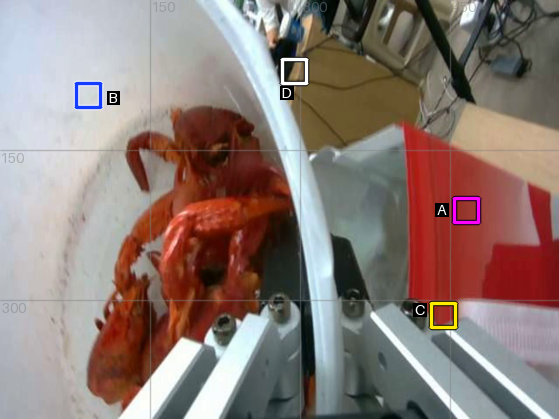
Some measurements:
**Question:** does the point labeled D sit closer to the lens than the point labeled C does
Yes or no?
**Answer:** No

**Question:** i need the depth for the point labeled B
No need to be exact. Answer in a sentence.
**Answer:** The range from the camera to the point labeled B is 18 cm.

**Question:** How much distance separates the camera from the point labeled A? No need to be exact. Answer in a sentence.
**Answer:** The distance from the camera to the point labeled A is 24 cm.

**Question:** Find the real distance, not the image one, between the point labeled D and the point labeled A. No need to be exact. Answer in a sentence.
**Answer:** Measured point to point, the point labeled D and the point labeled A are 145 cm apart.

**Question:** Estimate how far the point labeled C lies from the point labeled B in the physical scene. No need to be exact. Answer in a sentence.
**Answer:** A string stretched from the point labeled B to the point labeled C would measure 27 cm.

